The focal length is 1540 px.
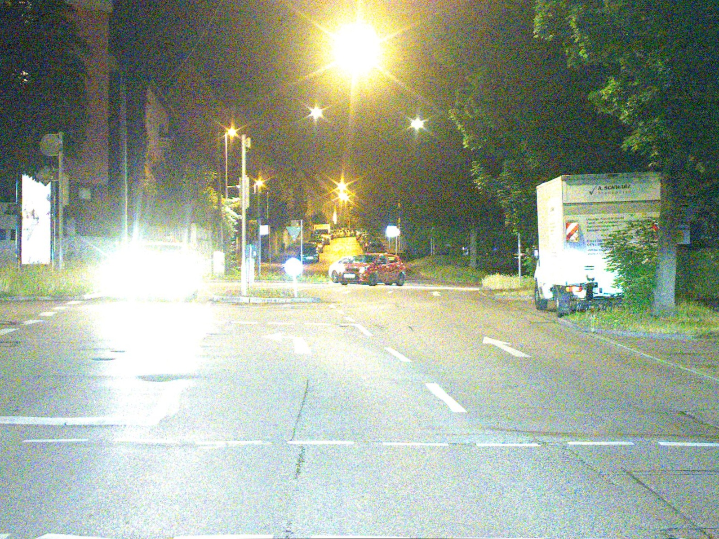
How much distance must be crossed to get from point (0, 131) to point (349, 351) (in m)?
28.9

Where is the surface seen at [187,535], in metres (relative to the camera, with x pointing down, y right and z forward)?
(1.40, -0.91, 8.18)

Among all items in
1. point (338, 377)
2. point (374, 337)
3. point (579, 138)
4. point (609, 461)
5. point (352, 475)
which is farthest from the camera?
point (579, 138)

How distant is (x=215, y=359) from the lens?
20419 millimetres

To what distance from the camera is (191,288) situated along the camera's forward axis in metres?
39.2

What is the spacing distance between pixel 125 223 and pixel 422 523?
203 feet

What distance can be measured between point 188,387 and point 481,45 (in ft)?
99.2

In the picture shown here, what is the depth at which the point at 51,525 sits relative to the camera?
845 centimetres

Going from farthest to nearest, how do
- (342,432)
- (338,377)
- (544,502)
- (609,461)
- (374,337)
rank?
(374,337) → (338,377) → (342,432) → (609,461) → (544,502)

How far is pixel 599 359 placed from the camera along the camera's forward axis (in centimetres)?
2177

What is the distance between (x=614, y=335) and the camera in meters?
26.8

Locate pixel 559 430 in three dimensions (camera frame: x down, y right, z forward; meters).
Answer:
(1.36, 1.69, 13.03)

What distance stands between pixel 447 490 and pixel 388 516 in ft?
3.28

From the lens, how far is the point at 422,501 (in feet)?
30.6

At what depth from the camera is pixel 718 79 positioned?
26.7 meters

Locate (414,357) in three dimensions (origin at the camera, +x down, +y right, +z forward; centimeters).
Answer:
(118, 76, 2093)

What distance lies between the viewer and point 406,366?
19.5m

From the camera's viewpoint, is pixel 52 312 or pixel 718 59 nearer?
pixel 718 59

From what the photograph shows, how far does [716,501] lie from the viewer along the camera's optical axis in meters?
9.36

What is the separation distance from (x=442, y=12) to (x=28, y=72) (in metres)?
14.0

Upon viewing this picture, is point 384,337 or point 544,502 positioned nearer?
point 544,502

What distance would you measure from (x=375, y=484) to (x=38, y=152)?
1636 inches
